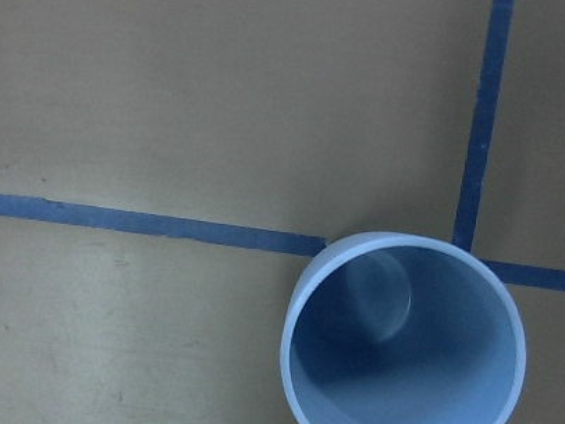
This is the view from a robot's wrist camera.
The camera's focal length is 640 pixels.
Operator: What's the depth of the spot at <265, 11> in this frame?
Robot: About 0.298 meters.
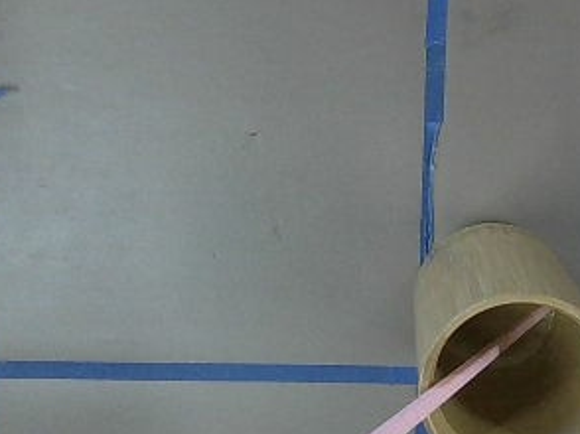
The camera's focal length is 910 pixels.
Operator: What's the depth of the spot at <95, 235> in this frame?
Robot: About 0.501 meters.
